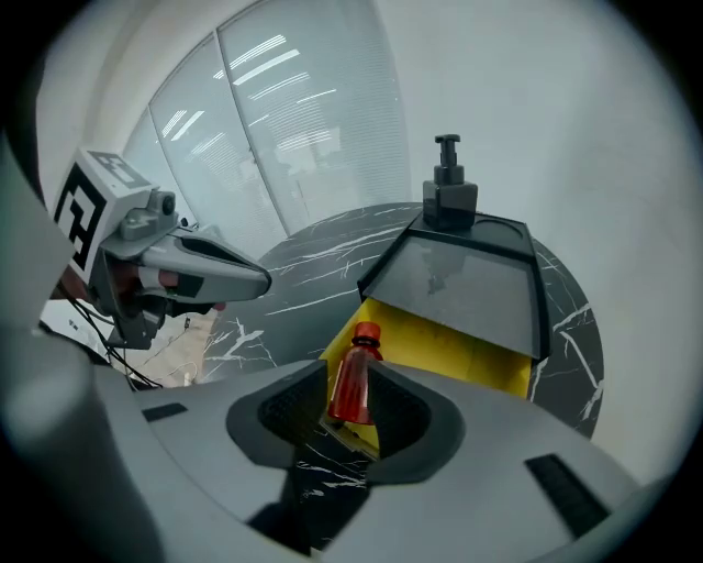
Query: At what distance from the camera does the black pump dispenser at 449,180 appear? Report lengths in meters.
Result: 0.198 m
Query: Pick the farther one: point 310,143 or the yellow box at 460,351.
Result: point 310,143
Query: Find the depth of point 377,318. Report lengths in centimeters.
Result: 21.6 cm
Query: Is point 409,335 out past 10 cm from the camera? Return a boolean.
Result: true
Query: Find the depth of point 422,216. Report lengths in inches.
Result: 11.2 in
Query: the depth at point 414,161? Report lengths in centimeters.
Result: 92.6 cm
